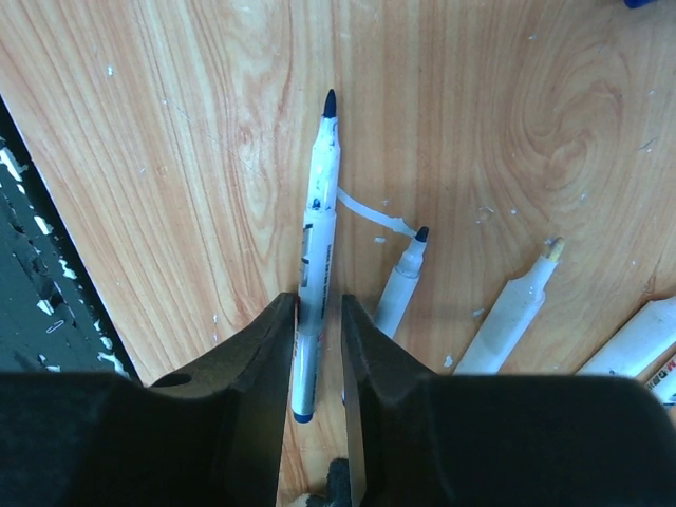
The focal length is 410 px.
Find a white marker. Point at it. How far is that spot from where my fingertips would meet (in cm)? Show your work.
Where the fingertips would meet: at (317, 305), depth ≈ 14.9 cm
White marker: at (520, 301), depth ≈ 13.3 cm
Forward = object depth − fingertip depth = 13.3 − 14.9 = -1.6 cm
Right of the fingertips ≈ 6.6 cm
Down from the fingertips ≈ -0.3 cm
Straight-line distance = √(forward² + right² + down²) = √((-1.6)² + 6.6² + (-0.3)²) = 6.8 cm
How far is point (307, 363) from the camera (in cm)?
15.9
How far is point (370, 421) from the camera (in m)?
0.060
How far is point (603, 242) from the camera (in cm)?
12.6
